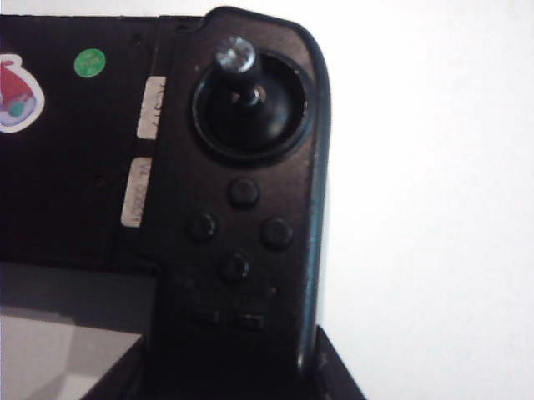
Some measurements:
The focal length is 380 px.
- In the gripper's camera frame: up or down to point at the remote control?
= up
- side-to-side offset of the remote control from fingertips
In mm, please. Use signs: + is right.
= -21
- Quick check: fingertips to the remote control, along the approach axis, how far, in mm?
= 34
